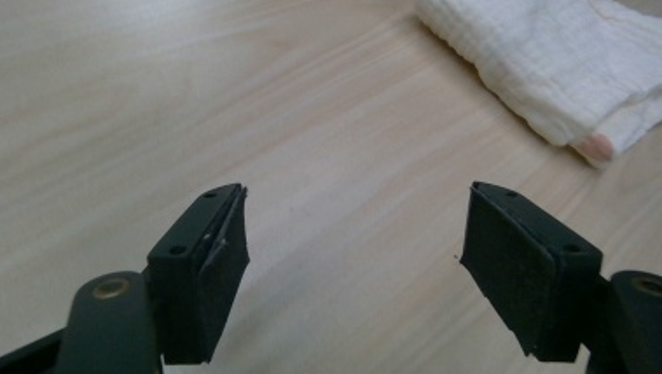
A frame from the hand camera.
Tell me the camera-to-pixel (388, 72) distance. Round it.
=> Its depth is about 21 centimetres.
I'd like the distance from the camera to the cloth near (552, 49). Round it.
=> About 21 centimetres.
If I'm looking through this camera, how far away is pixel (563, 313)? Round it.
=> I'd estimate 7 centimetres.
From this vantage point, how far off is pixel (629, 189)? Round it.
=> That's 21 centimetres.
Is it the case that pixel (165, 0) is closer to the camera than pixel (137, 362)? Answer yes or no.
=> No.
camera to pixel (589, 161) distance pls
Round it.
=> 21 centimetres from the camera.
